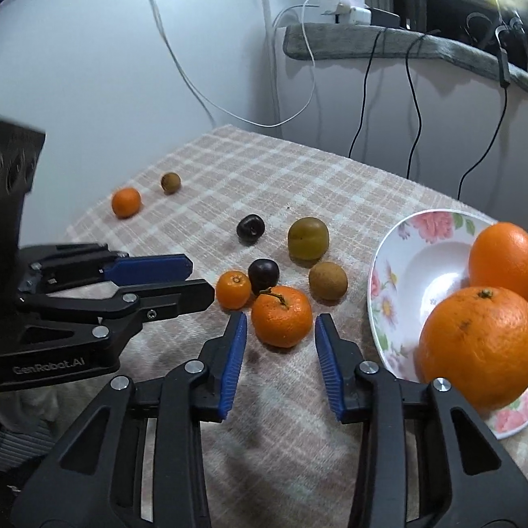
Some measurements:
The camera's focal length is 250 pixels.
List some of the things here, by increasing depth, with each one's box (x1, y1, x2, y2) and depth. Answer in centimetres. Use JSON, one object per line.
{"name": "large orange fruit", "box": [251, 286, 313, 348], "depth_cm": 13.6}
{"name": "black round fruit", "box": [248, 258, 280, 295], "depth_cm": 17.0}
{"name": "green round fruit", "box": [288, 217, 329, 261], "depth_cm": 18.3}
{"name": "black round fruit", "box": [236, 214, 265, 243], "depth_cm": 20.6}
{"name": "large orange fruit", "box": [111, 188, 141, 219], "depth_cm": 25.2}

